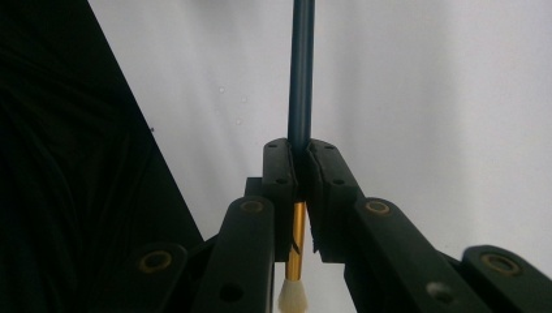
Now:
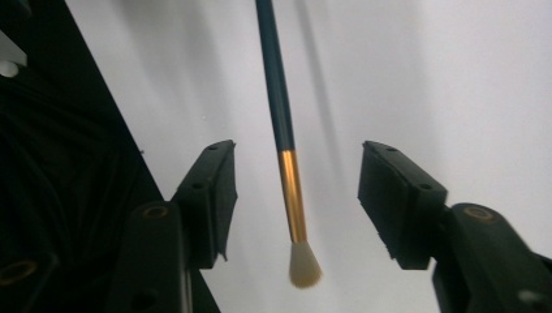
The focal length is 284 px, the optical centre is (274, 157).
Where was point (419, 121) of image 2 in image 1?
[474, 97]
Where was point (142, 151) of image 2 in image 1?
[152, 129]
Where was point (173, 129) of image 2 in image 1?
[187, 103]
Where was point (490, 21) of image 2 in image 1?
out of view
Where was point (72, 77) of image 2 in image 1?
[79, 50]
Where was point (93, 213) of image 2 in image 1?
[102, 197]
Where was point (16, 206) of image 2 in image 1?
[23, 188]
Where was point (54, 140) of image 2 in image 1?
[60, 118]
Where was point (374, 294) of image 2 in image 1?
hidden
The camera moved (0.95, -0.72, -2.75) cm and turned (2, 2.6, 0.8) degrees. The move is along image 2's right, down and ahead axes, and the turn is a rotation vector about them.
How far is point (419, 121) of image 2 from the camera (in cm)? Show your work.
Match in image 1: (474, 97)
Lens distortion: small
Corrected for the turn = (474, 97) rotated by (-2, -2.6, -0.8) degrees = (453, 106)
Parallax in x = 453 - 419 = 34 px
Pixels from centre = 453 - 274 = 179 px
Depth = (focal length * move right - pixels from centre * move ahead) / parallax = (284 * 0.95 - 179 * (-2.75)) / 34 = (269.8 - (-492.25)) / 34 = 762.05 / 34 = 22.4 cm
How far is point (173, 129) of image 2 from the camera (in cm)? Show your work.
Match in image 1: (187, 103)
Lens distortion: small
Corrected for the turn = (187, 103) rotated by (-2, -2.6, -0.8) degrees = (173, 114)
Parallax in y = 114 - 129 = -15 px
Pixels from centre = 114 - 157 = -43 px
Depth = (focal length * move down - pixels from centre * move ahead) / parallax = (284 * (-0.72) - (-43) * (-2.75)) / (-15) = (-204.48 - 118.25) / (-15) = -322.73 / (-15) = 21.5 cm
